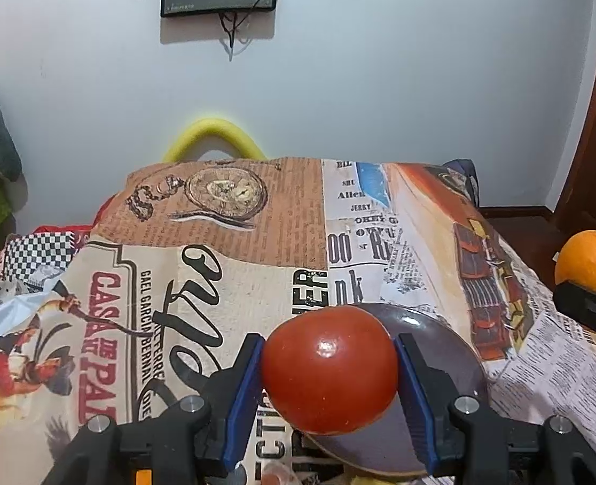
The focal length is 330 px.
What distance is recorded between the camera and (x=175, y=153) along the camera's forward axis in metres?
1.161

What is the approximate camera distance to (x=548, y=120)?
1.426 meters

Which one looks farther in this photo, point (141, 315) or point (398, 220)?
point (398, 220)

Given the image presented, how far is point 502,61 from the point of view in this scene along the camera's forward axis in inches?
46.83

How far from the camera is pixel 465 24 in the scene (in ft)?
3.515

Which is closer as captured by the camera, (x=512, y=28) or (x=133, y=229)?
(x=133, y=229)

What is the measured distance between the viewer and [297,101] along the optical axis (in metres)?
1.191

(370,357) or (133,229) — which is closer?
(370,357)

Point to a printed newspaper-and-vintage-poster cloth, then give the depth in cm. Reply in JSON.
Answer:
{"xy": [234, 255], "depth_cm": 40.7}

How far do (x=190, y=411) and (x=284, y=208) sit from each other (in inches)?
17.07

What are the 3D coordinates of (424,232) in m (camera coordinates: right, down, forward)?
(0.182, -0.015, 0.448)

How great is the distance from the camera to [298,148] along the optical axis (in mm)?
1304

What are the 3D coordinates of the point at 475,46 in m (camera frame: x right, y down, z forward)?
(0.774, -0.906, 1.136)

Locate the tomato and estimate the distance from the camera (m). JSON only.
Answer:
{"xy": [329, 378], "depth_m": 0.093}

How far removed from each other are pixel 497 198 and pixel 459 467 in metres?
2.016

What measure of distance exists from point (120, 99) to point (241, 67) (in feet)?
1.545

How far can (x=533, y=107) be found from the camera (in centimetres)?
135.9

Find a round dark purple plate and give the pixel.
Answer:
(443, 368)

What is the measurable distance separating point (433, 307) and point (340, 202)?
0.765 feet

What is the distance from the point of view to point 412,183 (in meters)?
0.543
